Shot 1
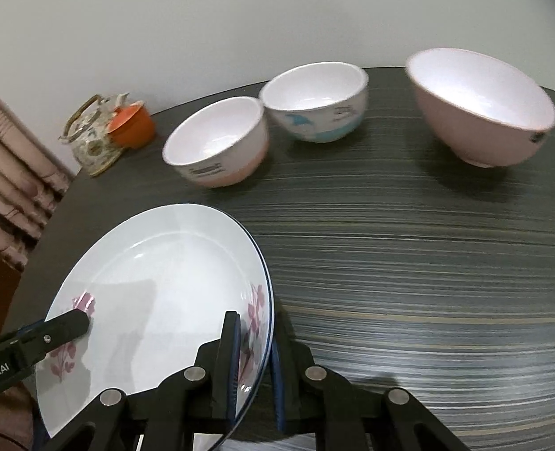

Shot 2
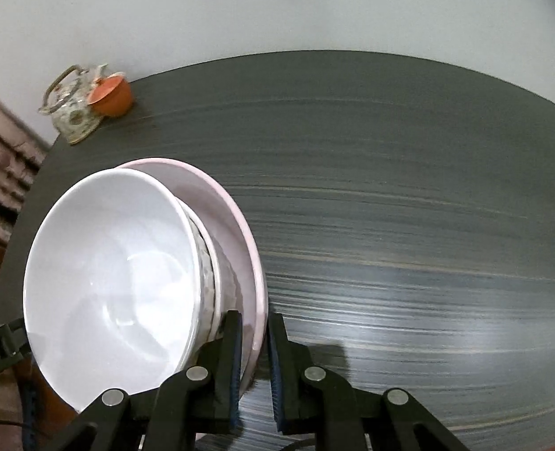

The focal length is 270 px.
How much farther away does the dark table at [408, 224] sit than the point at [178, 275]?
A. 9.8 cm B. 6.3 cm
A

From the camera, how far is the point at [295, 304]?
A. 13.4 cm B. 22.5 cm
B

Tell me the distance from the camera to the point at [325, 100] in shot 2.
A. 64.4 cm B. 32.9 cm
B

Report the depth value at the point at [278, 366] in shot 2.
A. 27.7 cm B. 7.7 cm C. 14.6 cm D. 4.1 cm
B

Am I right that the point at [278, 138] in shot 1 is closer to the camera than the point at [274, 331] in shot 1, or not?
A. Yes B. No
B

